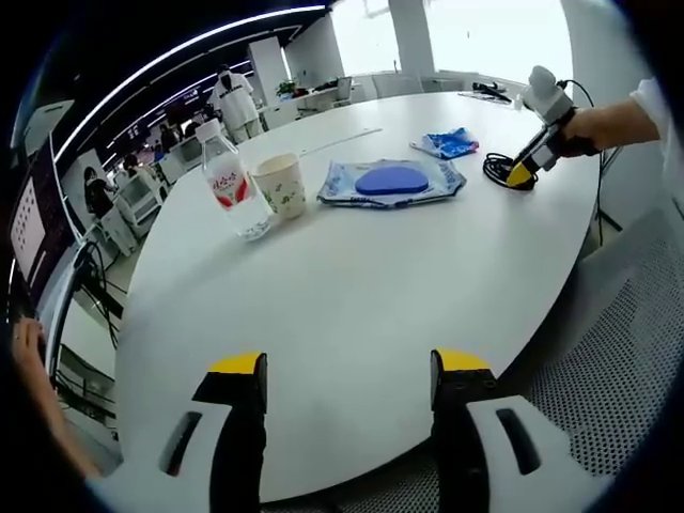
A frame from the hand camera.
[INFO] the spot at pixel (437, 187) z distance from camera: 30 centimeters
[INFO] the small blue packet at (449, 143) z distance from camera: 41 centimeters
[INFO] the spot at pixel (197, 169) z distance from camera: 80 centimeters
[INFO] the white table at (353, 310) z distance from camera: 20 centimeters
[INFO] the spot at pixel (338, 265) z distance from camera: 24 centimeters
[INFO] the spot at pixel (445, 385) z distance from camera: 7 centimeters
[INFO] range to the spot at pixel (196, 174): 74 centimeters
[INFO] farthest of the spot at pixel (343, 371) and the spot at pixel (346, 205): the spot at pixel (346, 205)
